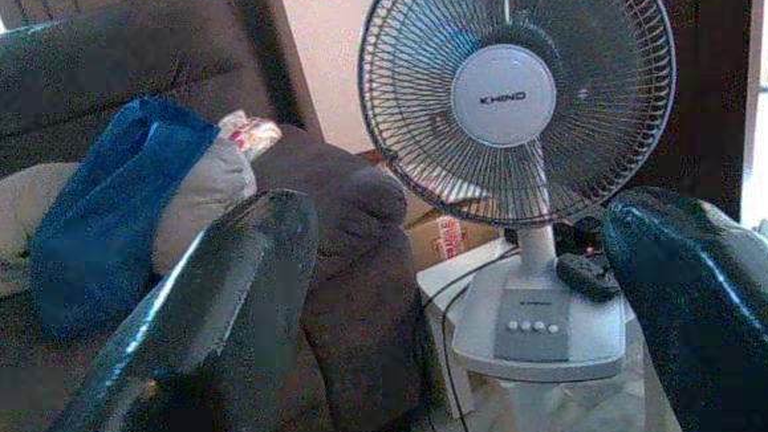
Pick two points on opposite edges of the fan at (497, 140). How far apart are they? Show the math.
Actual size ≈ 31.7 cm
Edge pixels: (365, 115), (638, 167)
Size in the image = √((638 − 365)² + (167 − 115)²) = 278 px
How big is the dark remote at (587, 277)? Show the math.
Actual size ≈ 9.2 cm
Edge pixels: (557, 259), (615, 295)
Size in the image = √((615 − 557)² + (295 − 259)²) = 68 px
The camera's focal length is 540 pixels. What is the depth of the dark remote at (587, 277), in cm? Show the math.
Distance from the camera = focal length × actual size / size in the image = 540 × 9.2 / 68 = 73.1 cm
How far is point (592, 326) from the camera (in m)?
0.728
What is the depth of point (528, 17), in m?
0.583
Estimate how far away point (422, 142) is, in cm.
63.8
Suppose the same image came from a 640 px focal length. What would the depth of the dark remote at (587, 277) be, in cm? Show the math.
Distance from the camera = focal length × actual size / size in the image = 640 × 9.2 / 68 = 86.6 cm
